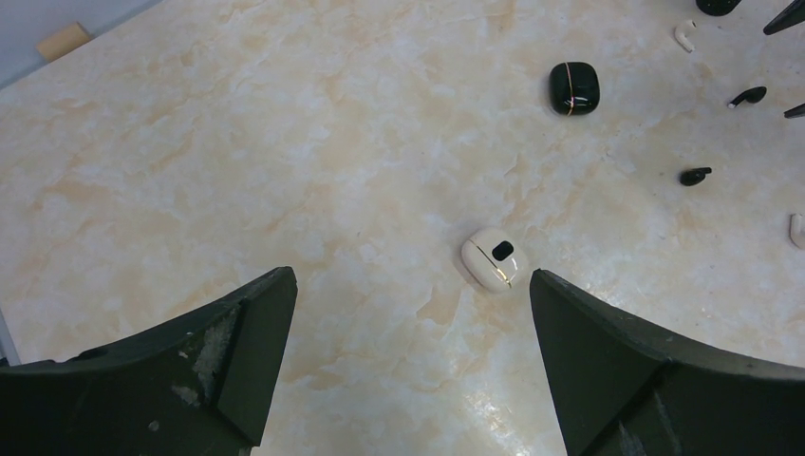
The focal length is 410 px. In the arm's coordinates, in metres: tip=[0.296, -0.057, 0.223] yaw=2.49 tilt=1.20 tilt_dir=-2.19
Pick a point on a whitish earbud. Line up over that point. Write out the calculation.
Whitish earbud: pixel (683, 30)
Where the gripper would land: (429, 331)
Offset right in the image ≈ 0.262 m
Offset up in the image ≈ 0.293 m
Image right, in the arm's axes = (cos(yaw), sin(yaw)) = (cos(2.49), sin(2.49)) = (-0.795, 0.606)
Image up, in the arm's axes = (-sin(yaw), cos(yaw)) = (-0.606, -0.795)
Move = offset right × image right + offset up × image up = 0.262 × (-0.795, 0.606) + 0.293 × (-0.606, -0.795) = (-0.386, -0.074) m
Goal = tip + move = (0.296, -0.057) + (-0.386, -0.074) = (-0.090, -0.131) m
Distance to move = √((-0.386)² + (-0.074)²) = 0.393 m
Lined up before the move (within 0.02 m)? 0.393 ≥ 0.02, so no
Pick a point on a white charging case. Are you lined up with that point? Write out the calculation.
White charging case: pixel (496, 261)
Where the gripper would land: (429, 331)
Offset right in the image ≈ 0.056 m
Offset up in the image ≈ 0.054 m
Image right, in the arm's axes = (cos(yaw), sin(yaw)) = (cos(2.49), sin(2.49)) = (-0.795, 0.606)
Image up, in the arm's axes = (-sin(yaw), cos(yaw)) = (-0.606, -0.795)
Move = offset right × image right + offset up × image up = 0.056 × (-0.795, 0.606) + 0.054 × (-0.606, -0.795) = (-0.077, -0.009) m
Goal = tip + move = (0.296, -0.057) + (-0.077, -0.009) = (0.219, -0.066) m
Distance to move = √((-0.077)² + (-0.009)²) = 0.078 m
Lined up (within 0.02 m)? 0.078 ≥ 0.02, so no
